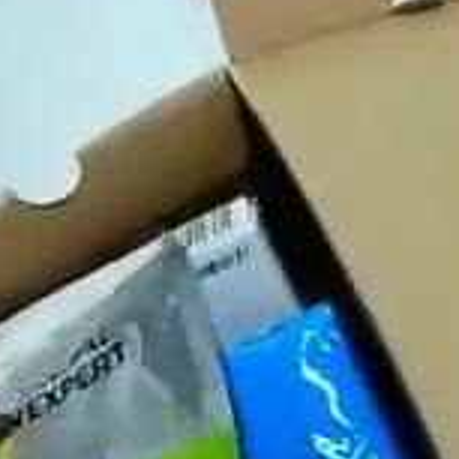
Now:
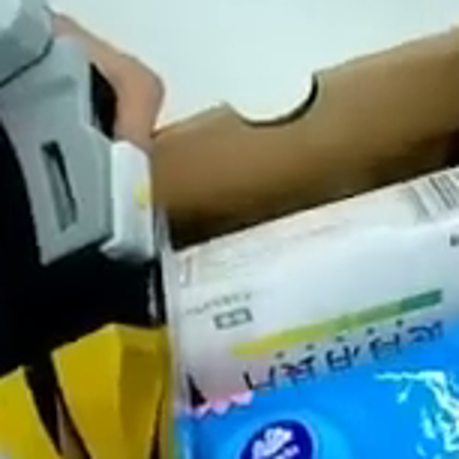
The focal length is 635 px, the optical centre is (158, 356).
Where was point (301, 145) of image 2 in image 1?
[93, 211]
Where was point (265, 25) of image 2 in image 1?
hidden
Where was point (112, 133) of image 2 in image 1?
out of view
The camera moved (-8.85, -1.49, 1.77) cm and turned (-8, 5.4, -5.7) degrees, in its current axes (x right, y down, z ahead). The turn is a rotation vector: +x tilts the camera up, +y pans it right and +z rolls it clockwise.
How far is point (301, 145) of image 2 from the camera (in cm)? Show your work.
Match in image 1: (93, 211)
Lens distortion: too large to triangulate
Estimated depth ≈ 20.0 cm
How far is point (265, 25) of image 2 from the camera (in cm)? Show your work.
Match in image 1: hidden, so can't triangulate
Estimated depth ≈ 34.4 cm
